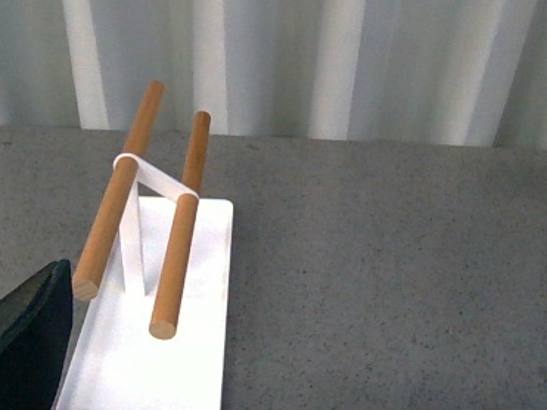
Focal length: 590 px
Q: Robot, how far up or down in your own frame do you need to shift to line up with the white tray at (131, 382)?
1. up: 27.1cm
2. down: 27.1cm
A: 2
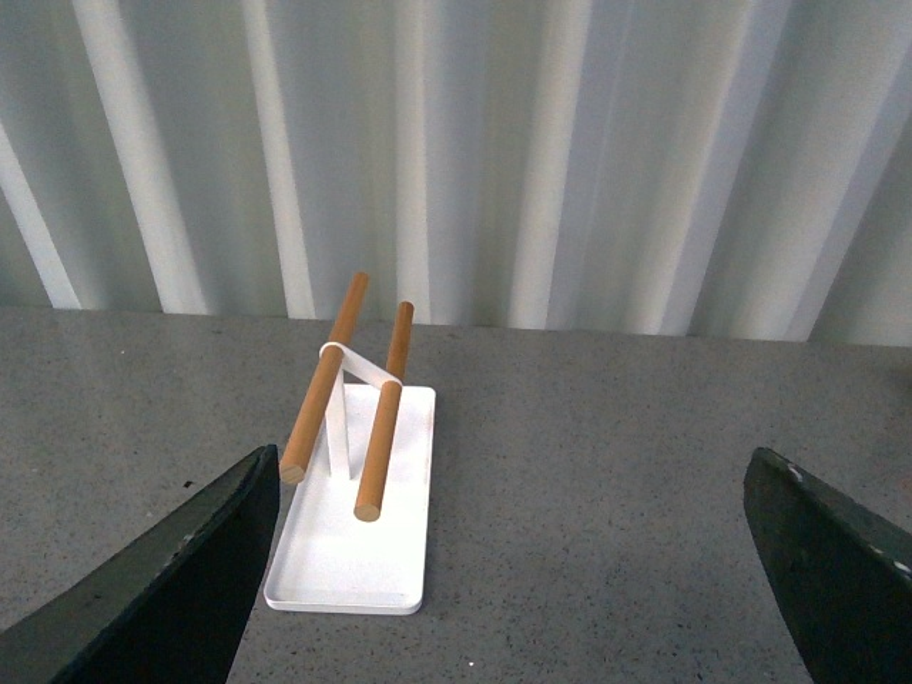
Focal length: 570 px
Q: Robot, how far up or down in your own frame do you need to shift to line up with the white tray at (337, 563)?
1. up: 27.1cm
2. down: 27.1cm
A: 2
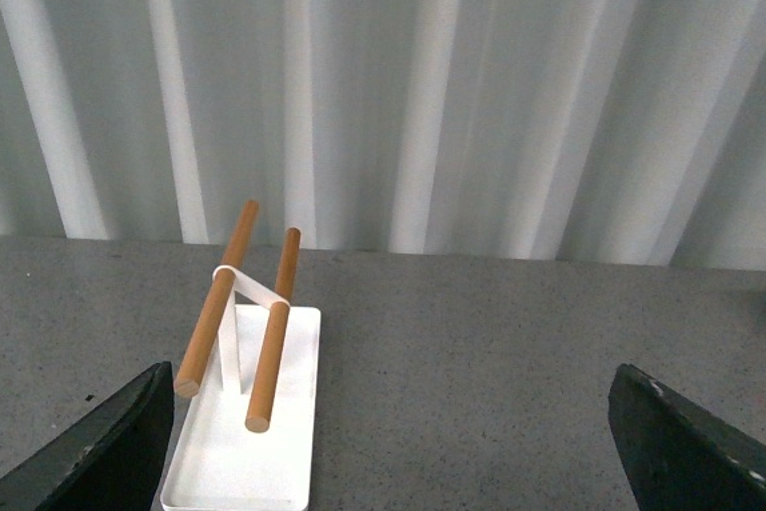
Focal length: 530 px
Q: Robot, how far up or down in your own frame do you need to shift to line up with the white tray at (236, 472)?
1. up: 27.2cm
2. down: 27.2cm
A: 2
